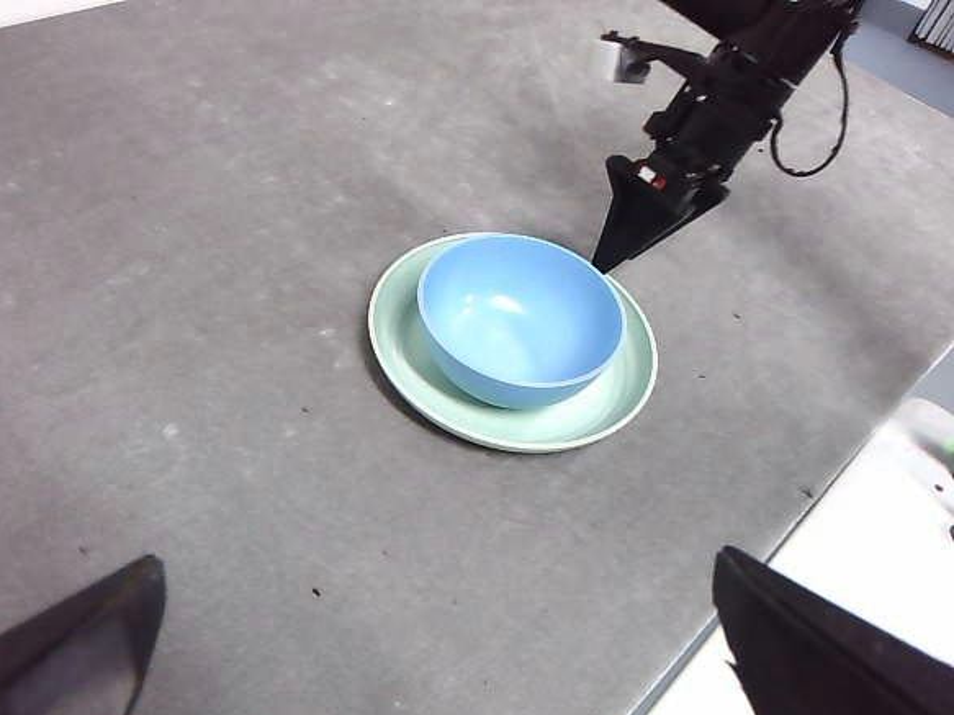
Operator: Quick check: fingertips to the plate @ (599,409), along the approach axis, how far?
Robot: 36.5 centimeters from the fingertips.
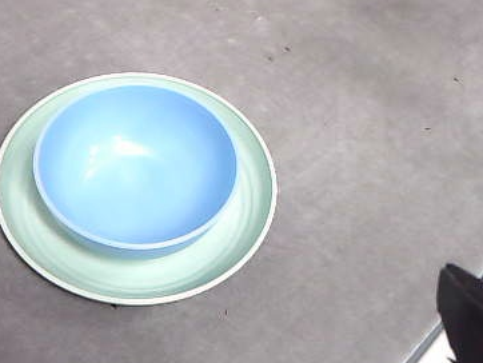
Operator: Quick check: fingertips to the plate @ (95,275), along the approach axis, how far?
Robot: 24.4 centimeters from the fingertips.
